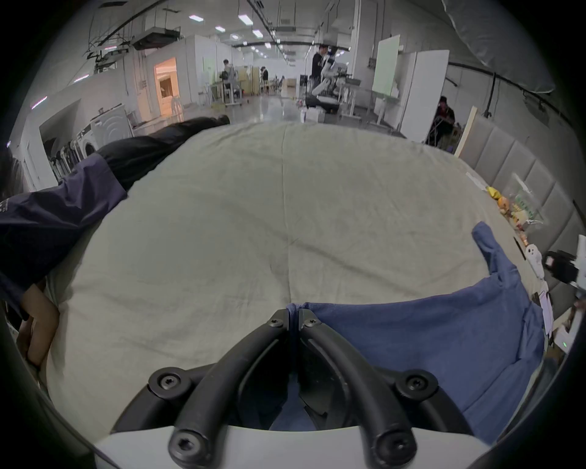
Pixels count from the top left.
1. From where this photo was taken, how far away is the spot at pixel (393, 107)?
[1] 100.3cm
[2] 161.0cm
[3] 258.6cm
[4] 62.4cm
3
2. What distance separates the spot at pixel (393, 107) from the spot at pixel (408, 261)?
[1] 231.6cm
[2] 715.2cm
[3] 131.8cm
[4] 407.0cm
4
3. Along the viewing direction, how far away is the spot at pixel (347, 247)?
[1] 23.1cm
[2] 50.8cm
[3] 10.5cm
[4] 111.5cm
1
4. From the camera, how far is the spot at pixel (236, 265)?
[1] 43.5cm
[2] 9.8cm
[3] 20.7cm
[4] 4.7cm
3
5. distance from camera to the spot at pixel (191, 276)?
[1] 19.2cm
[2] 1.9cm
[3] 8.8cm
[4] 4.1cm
1
